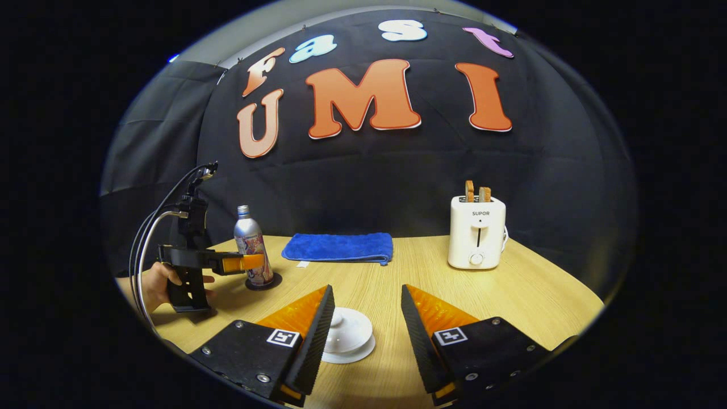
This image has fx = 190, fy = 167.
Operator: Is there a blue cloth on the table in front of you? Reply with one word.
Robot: Yes
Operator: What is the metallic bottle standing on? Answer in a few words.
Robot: A dark round coaster
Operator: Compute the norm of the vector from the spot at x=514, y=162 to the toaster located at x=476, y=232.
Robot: 13.2 in.
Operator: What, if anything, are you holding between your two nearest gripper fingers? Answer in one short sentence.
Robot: I'm not holding anything; the fingers are open.
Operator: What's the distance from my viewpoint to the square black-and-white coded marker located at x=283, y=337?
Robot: 2.5 in.
